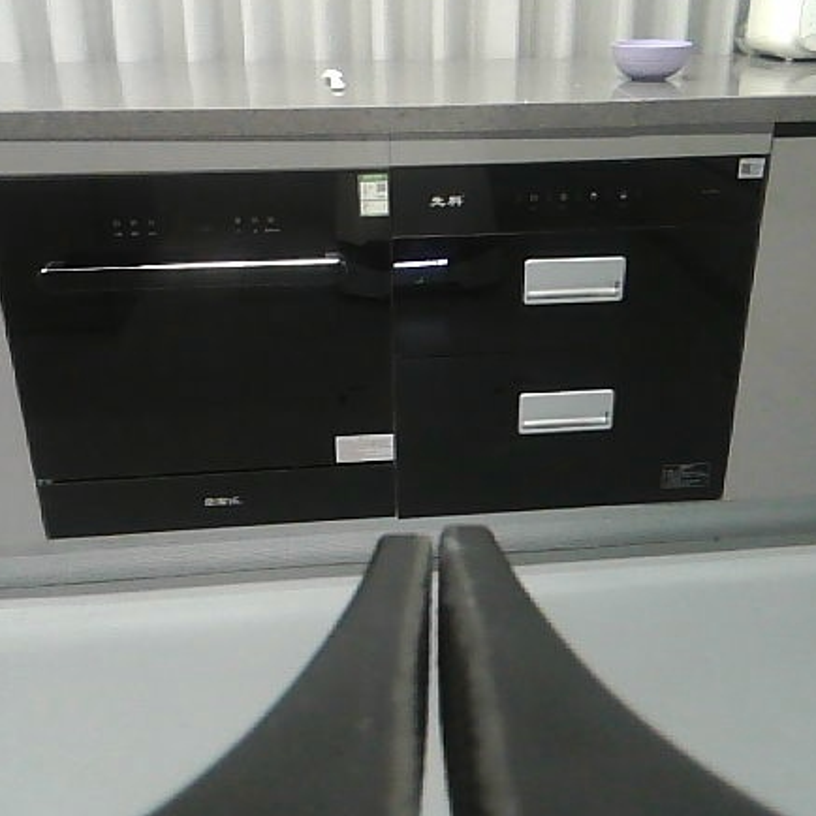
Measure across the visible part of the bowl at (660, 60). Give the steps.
Actual span ≈ 11.8 cm
Edge pixels: (615, 60), (689, 60)
Span in the image = 689 - 615 = 74 px
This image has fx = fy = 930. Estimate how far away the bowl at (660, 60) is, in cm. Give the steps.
Depth = focal length · actual span / span in the image = 930 · 11.8 / 74 = 148.3 cm
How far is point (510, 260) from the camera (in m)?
1.464
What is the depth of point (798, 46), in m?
1.792
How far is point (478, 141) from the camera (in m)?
1.379
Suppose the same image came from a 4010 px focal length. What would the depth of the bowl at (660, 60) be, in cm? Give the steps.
Depth = focal length · actual span / span in the image = 4010 · 11.8 / 74 = 639.4 cm
